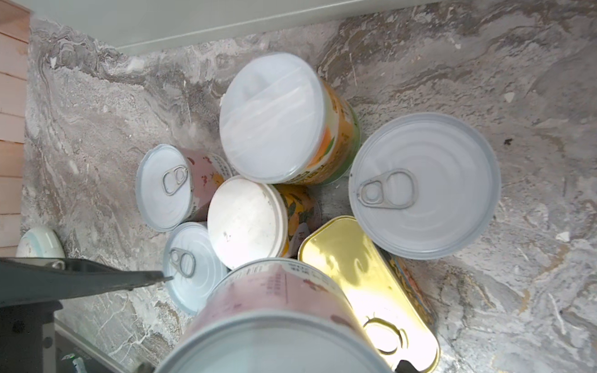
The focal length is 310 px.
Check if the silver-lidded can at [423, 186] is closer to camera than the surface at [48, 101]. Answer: Yes
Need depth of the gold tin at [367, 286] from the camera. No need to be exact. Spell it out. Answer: Twenty centimetres
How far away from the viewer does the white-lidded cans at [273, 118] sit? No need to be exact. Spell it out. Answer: Eighteen centimetres
